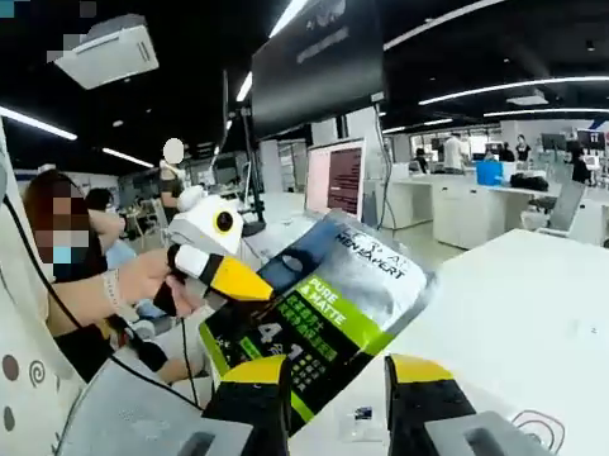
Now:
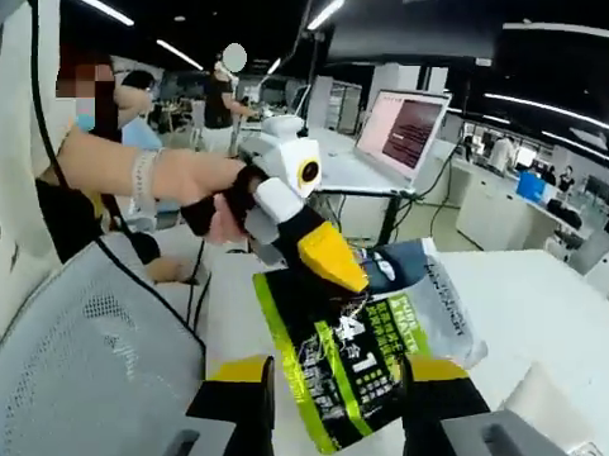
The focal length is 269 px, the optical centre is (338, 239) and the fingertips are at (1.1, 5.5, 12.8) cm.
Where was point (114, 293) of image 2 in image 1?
[137, 397]
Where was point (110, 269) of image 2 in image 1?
[129, 377]
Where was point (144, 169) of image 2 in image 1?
[113, 286]
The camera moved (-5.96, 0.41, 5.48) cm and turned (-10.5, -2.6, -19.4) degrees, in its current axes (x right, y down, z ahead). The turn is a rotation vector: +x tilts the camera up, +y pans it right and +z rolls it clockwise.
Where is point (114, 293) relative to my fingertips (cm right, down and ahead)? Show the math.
Same point in image 1: (137, 397)
Lens distortion: too large to triangulate
Depth by eye ≈ 16.7 cm
Right of the camera ≈ -19.1 cm
Down from the camera ≈ 4.6 cm
From the fingertips = (right, down, depth) − fingertips = (-19.1, 4.6, 16.7) − (1.1, 5.5, 12.8) = (-20.2, -0.9, 3.9) cm
If I closed now, would that point be between the fingertips? no
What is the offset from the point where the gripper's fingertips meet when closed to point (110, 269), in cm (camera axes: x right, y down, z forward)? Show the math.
Same point in image 1: (129, 377)
Lens distortion: too large to triangulate
Depth by eye ≈ 16.8 cm
Right of the camera ≈ -19.5 cm
Down from the camera ≈ 2.6 cm
From the fingertips = (right, down, depth) − fingertips = (-19.5, 2.6, 16.8) − (1.1, 5.5, 12.8) = (-20.6, -2.9, 4.0) cm
If I closed now, would that point be between the fingertips? no
